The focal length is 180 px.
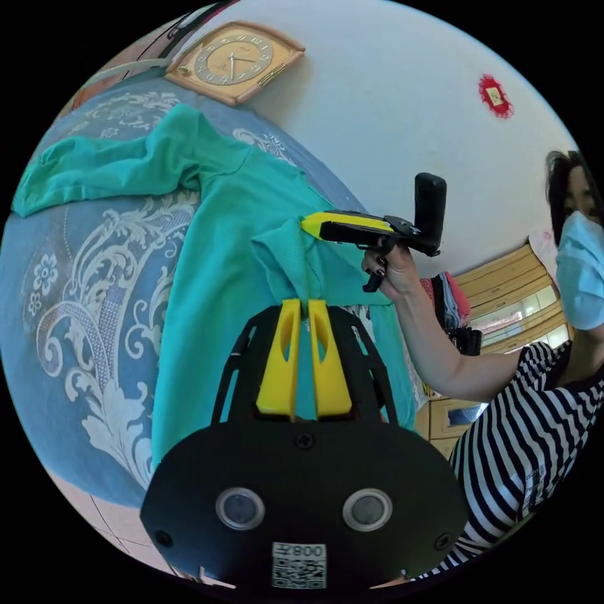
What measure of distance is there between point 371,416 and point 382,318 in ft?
1.638

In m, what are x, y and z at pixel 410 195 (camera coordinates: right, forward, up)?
(0.631, 0.811, 0.669)

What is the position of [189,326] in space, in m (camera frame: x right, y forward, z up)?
(-0.105, 0.142, -0.016)

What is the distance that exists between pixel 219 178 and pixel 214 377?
0.884 ft

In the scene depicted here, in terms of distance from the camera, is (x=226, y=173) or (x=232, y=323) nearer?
(x=232, y=323)

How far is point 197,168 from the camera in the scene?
17.6 centimetres

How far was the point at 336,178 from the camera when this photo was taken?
718 mm

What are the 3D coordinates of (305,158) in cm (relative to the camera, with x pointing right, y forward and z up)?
(0.5, 55.7, 59.4)

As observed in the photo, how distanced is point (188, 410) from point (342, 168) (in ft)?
3.390

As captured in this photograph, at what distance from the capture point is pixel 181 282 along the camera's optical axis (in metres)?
0.151

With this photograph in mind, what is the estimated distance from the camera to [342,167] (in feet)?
2.332

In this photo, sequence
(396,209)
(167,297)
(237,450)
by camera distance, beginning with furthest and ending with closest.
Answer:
(396,209) > (167,297) > (237,450)

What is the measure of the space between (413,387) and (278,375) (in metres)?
0.746

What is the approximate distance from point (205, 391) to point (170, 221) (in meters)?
0.199

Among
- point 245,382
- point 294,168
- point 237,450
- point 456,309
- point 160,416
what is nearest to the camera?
point 237,450

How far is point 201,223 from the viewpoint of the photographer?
0.584ft

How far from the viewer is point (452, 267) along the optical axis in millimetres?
1411

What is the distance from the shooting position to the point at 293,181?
409 mm

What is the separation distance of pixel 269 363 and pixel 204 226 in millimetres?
195

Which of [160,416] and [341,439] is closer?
[341,439]

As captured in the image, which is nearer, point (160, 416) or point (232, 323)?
point (160, 416)

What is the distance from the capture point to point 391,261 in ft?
0.692

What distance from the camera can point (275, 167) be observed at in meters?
0.366
